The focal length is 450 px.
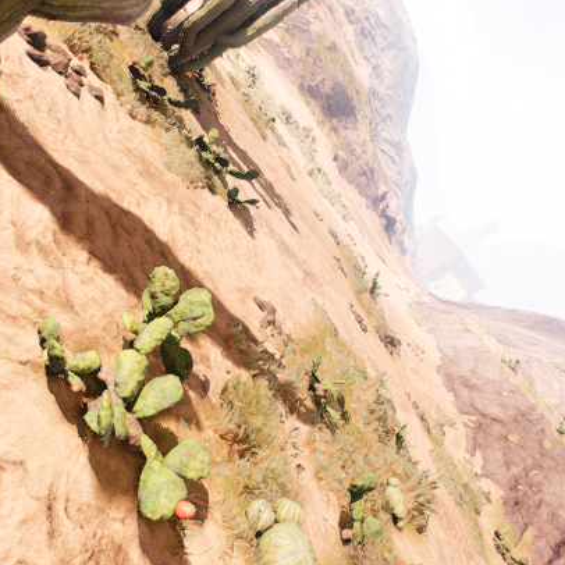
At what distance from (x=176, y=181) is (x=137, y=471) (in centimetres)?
326

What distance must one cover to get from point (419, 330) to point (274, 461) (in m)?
15.3

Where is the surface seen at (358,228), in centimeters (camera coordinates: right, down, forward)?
(419, -304, 2405)

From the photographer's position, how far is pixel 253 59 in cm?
2565

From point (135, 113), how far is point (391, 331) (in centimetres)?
783

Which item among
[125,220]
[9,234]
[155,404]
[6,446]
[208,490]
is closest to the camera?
[6,446]

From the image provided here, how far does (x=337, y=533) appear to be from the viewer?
370 cm

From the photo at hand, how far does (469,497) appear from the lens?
9274mm

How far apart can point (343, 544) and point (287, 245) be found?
474cm

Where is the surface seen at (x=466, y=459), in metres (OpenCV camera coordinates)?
(4.32, 4.06, 10.73)

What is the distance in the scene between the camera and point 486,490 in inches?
415

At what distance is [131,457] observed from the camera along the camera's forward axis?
215 centimetres

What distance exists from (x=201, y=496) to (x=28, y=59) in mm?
3347

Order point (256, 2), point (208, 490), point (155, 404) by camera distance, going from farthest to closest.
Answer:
point (256, 2) → point (208, 490) → point (155, 404)

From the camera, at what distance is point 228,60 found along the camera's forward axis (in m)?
14.9

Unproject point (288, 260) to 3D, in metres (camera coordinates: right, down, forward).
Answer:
(0.11, -0.38, 7.09)

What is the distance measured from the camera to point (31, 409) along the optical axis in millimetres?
1836

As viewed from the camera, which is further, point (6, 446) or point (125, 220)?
point (125, 220)

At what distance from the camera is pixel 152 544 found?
2018 millimetres

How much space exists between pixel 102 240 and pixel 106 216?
13.7 inches

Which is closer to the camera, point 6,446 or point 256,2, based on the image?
point 6,446

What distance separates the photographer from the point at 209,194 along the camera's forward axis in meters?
5.50

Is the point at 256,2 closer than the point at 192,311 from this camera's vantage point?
No
